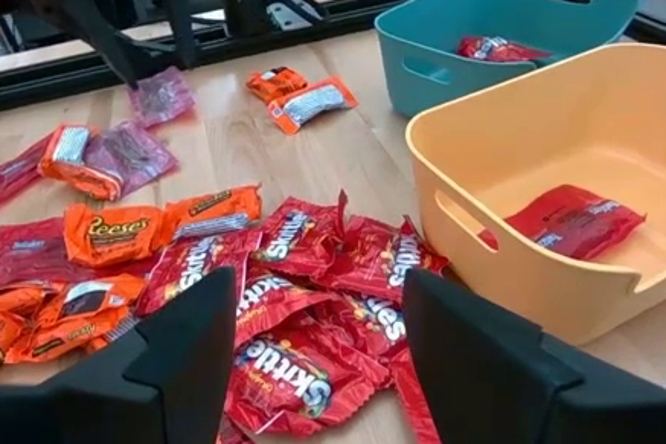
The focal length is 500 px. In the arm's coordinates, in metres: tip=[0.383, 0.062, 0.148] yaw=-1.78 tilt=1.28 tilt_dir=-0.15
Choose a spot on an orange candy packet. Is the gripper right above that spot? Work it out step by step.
Orange candy packet: pixel (112, 234)
Going straight down, the gripper lands: below the image
Error right in the image ~ -0.151 m
Error up in the image ~ 0.184 m
Image right, in the arm's axes = (cos(yaw), sin(yaw)) = (cos(-1.78), sin(-1.78)) = (-0.208, -0.978)
Image up, in the arm's axes = (-sin(yaw), cos(yaw)) = (0.978, -0.208)
Move = error right * image right + error up * image up = -0.151 * (-0.208, -0.978) + 0.184 * (0.978, -0.208) = (0.211, 0.109) m
Target = tip + move = (0.383, 0.062) + (0.211, 0.109) = (0.594, 0.171) m
Distance to move = sqrt(0.211**2 + 0.109**2) = 0.237 m
Lined up (within 0.02 m)? 0.237 >= 0.02, so no
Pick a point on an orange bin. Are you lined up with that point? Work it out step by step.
Orange bin: pixel (627, 124)
Going straight down, the gripper lands: below the image
Error right in the image ~ 0.218 m
Error up in the image ~ 0.232 m
Image right, in the arm's axes = (cos(yaw), sin(yaw)) = (cos(-1.78), sin(-1.78)) = (-0.208, -0.978)
Image up, in the arm's axes = (-sin(yaw), cos(yaw)) = (0.978, -0.208)
Move = error right * image right + error up * image up = 0.218 * (-0.208, -0.978) + 0.232 * (0.978, -0.208) = (0.182, -0.261) m
Target = tip + move = (0.383, 0.062) + (0.182, -0.261) = (0.565, -0.199) m
Distance to move = sqrt(0.182**2 + (-0.261)**2) = 0.318 m
Lined up (within 0.02 m)? 0.318 >= 0.02, so no
